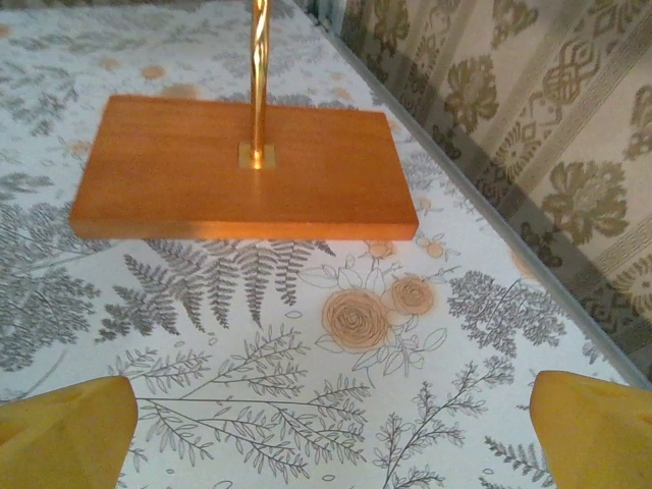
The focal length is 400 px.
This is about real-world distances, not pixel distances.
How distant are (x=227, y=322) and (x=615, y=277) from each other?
0.278 meters

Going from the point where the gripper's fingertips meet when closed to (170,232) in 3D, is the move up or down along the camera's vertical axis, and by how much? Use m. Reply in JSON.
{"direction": "up", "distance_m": 0.042}

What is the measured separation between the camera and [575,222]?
1.008ft

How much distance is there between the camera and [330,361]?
215 millimetres

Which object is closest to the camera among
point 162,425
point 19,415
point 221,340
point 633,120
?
point 19,415

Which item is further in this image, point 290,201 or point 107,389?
point 290,201

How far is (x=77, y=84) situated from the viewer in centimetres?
31.7

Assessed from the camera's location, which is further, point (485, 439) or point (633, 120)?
point (633, 120)

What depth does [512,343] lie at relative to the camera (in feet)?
0.787

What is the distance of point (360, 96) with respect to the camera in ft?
1.216

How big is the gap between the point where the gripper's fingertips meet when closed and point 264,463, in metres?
0.114

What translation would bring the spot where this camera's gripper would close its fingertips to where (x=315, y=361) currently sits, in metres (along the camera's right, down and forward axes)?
(-0.009, 0.027, 0.121)

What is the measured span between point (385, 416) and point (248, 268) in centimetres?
11.4

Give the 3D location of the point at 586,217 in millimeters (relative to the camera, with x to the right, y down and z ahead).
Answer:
(195, -20, 299)

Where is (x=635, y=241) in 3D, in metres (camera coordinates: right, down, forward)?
(0.212, -0.002, 0.272)

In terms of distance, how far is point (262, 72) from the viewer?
8.88 inches

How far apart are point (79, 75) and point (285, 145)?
190 millimetres

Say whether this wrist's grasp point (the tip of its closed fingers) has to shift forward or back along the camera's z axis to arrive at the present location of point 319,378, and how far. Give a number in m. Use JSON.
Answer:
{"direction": "forward", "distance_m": 0.115}

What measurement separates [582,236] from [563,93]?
109 mm

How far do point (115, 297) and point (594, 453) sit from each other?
220 mm

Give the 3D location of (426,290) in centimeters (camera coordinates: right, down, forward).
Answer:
(6.2, 3.0, 25.3)

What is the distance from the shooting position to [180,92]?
33.2cm

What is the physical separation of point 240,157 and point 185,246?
0.239 ft

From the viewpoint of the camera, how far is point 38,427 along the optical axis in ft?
0.223

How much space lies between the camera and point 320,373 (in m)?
0.211

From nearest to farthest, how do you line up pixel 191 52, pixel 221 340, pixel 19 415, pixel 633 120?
pixel 19 415 → pixel 221 340 → pixel 633 120 → pixel 191 52

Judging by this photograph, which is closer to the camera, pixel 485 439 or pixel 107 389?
pixel 107 389
